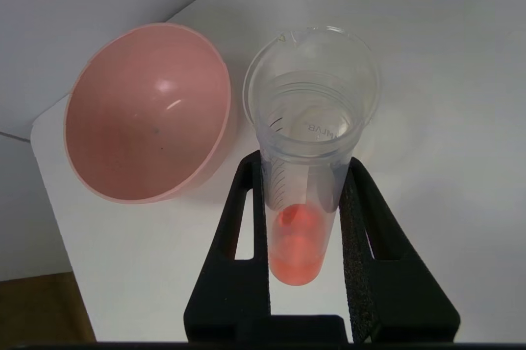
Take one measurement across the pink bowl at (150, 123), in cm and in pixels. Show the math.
Actual size ≈ 14.2 cm
Opposite edges: (64, 128), (230, 99)
Apparent size = √((230 − 64)² + (128 − 99)²) = 169 px
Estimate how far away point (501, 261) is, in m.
0.236
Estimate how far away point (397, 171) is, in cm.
26.7
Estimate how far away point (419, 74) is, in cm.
27.6
